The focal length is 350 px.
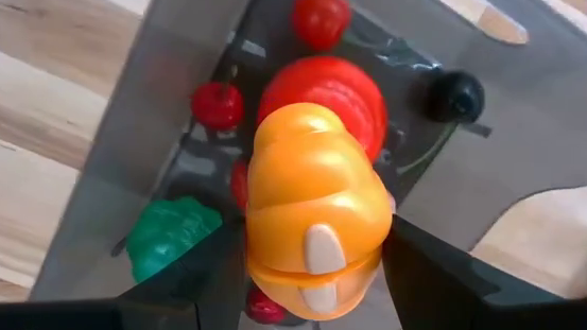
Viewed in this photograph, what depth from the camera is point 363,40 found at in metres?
0.165

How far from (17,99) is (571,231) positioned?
311 millimetres

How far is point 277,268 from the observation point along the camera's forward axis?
3.65 inches

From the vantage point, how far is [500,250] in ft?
0.668

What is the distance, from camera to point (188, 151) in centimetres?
18.0

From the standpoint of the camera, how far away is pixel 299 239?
8.9cm

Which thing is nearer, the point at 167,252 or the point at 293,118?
the point at 293,118

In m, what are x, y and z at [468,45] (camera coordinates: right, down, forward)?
(0.085, -0.058, 0.169)

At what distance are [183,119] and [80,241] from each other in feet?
0.319

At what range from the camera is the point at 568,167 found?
189mm

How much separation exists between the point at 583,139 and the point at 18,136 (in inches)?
11.71

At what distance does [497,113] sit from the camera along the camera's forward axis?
179 mm

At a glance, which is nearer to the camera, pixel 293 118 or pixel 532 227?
pixel 293 118

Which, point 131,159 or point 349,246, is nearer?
point 349,246

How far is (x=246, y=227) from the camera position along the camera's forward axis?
98 mm

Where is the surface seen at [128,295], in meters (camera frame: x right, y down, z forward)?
(-0.030, 0.024, 0.061)

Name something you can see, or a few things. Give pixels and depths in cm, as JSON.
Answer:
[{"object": "red ball", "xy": [338, 86], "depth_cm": 12.7}, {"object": "dark berry", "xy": [458, 94], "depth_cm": 15.5}]

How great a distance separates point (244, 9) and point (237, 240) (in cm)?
11.8
